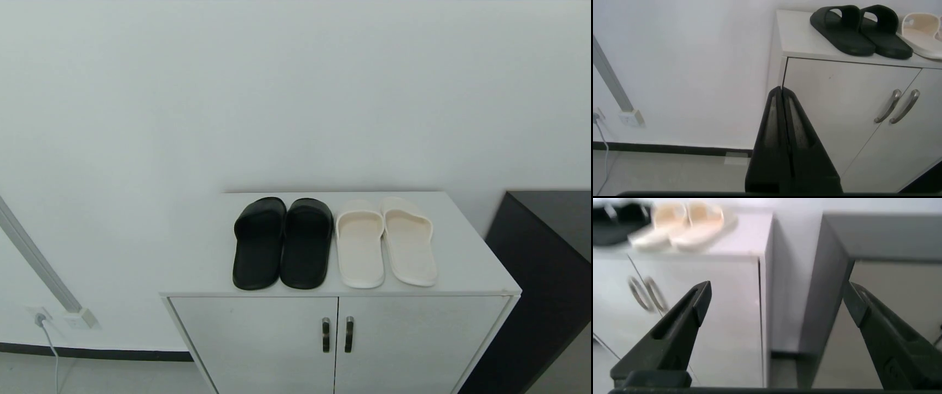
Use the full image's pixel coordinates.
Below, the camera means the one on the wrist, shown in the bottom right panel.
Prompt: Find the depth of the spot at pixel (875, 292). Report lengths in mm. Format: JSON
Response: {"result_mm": 379}

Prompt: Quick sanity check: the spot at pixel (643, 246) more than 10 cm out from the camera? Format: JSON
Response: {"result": true}

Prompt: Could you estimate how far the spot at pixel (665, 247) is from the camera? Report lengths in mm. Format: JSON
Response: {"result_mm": 326}

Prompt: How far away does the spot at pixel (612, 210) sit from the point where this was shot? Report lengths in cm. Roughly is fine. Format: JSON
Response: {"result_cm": 45}

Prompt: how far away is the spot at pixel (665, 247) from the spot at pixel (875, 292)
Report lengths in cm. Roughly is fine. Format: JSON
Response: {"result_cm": 43}

